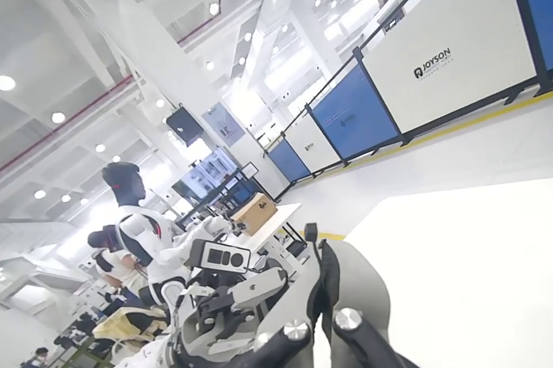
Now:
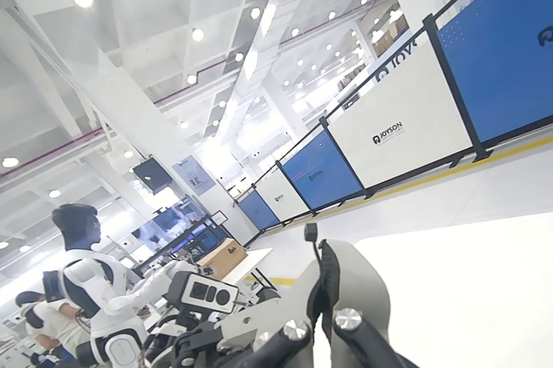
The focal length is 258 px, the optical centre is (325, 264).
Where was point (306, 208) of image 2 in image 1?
[337, 158]
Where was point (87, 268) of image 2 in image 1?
[138, 223]
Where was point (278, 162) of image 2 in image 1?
[307, 105]
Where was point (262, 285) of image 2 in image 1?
[292, 239]
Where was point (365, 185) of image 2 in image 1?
[402, 130]
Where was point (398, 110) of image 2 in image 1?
[447, 32]
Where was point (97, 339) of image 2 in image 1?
[154, 285]
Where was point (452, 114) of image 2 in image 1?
[515, 34]
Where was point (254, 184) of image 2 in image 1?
[283, 132]
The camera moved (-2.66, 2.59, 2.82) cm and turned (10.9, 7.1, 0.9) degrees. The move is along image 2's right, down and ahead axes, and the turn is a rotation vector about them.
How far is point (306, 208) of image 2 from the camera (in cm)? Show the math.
Match in image 1: (337, 158)
Lens distortion: small
Corrected for the turn = (337, 158) rotated by (-10.9, -7.1, -0.9) degrees = (304, 212)
Disparity in y = 212 - 208 = 4 px, too small to triangulate
Depth by eye ≈ 395.5 cm
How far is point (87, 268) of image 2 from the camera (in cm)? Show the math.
Match in image 1: (138, 223)
Lens distortion: too large to triangulate
Depth by eye ≈ 129.3 cm
